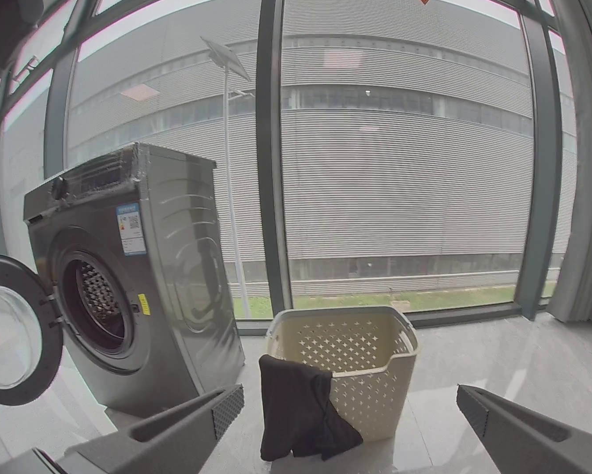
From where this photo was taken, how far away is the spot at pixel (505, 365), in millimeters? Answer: 612 millimeters from the camera.
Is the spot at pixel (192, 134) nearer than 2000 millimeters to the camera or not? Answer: Yes
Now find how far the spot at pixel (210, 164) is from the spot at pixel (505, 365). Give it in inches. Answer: 56.4 inches
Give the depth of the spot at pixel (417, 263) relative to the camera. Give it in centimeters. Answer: It's roughly 105.5 centimeters from the lens.
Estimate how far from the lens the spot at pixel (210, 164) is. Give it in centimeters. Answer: Roughly 79.5 centimeters.
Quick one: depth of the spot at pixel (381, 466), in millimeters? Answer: Roughly 398 millimeters.
